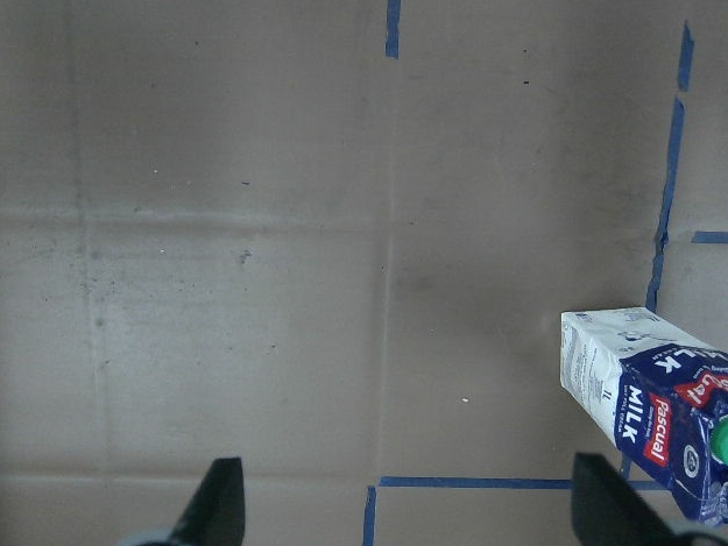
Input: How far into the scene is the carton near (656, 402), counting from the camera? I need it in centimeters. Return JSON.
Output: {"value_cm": 33.2}
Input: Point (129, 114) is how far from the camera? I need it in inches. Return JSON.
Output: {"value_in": 16.8}
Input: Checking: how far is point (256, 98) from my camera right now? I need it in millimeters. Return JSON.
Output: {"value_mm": 427}
